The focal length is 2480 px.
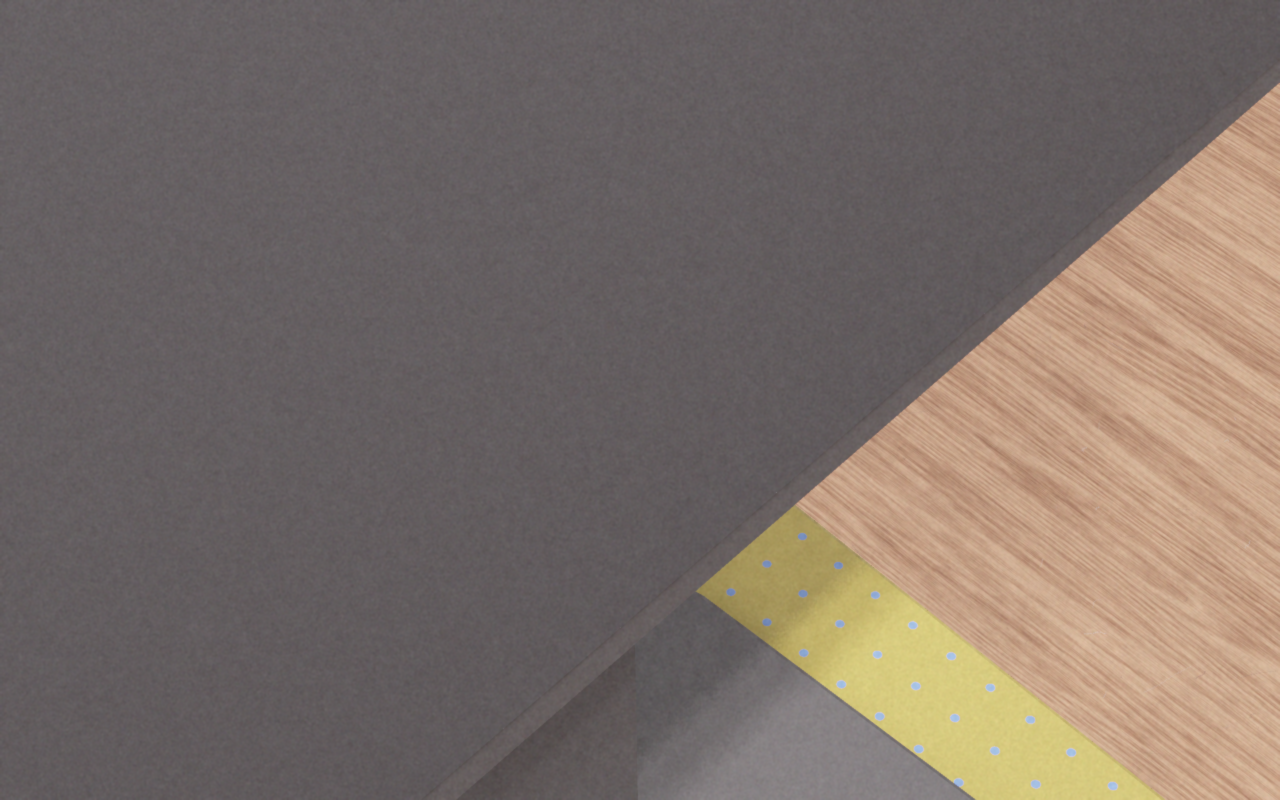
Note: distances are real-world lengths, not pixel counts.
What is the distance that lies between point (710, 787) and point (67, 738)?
291 mm

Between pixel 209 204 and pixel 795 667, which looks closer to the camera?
pixel 209 204

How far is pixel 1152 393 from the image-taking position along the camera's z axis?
1.840 m

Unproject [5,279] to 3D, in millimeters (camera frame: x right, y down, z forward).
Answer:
(-80, -15, 311)

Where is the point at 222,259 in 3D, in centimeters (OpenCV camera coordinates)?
(-5.7, -1.9, 34.1)

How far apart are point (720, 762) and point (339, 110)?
33.8cm

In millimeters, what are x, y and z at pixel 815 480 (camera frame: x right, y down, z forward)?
(38, 17, 536)

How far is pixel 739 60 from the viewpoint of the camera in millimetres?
417

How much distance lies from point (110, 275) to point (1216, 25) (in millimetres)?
323

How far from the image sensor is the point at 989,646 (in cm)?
169.3

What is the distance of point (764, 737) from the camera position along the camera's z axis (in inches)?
25.66

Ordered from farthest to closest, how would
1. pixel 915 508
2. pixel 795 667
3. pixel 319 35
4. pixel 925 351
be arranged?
pixel 915 508 → pixel 795 667 → pixel 925 351 → pixel 319 35

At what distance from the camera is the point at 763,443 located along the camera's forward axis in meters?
0.505

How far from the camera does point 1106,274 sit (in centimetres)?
192.1

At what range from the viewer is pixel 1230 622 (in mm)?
1704

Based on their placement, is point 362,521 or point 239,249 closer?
point 239,249

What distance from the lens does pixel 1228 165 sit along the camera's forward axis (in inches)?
78.68

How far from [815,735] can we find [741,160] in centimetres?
25.4

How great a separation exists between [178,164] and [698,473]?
0.611 feet

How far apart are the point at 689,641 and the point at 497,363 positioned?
274mm

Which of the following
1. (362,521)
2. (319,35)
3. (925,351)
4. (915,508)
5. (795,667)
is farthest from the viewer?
(915,508)

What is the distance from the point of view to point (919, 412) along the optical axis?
183.1 centimetres

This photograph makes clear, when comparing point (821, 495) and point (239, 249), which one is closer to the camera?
point (239, 249)
